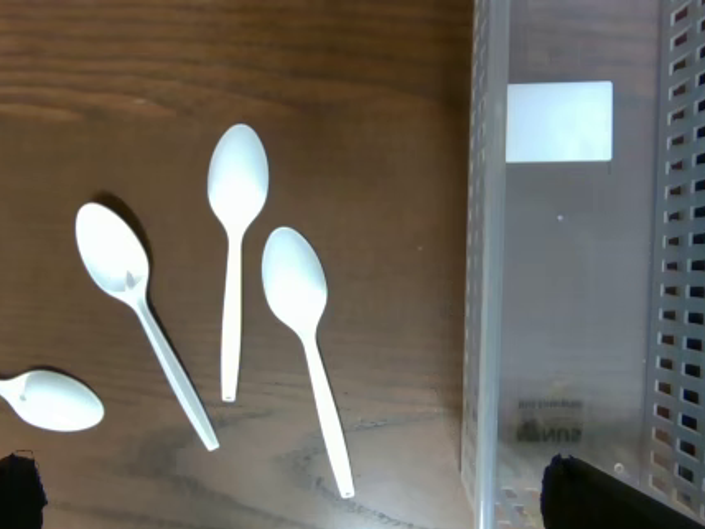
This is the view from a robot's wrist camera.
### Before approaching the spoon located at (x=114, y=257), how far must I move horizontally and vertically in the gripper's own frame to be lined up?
Move the gripper 104 millimeters to the left and 49 millimeters down.

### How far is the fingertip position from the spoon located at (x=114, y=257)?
It's 259 millimeters.

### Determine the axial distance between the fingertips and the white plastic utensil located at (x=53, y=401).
Roughly 206 millimeters ahead of the tips.

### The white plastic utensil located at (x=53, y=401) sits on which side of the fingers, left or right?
My answer: left.

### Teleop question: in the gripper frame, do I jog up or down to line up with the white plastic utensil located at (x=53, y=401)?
Move the gripper down.

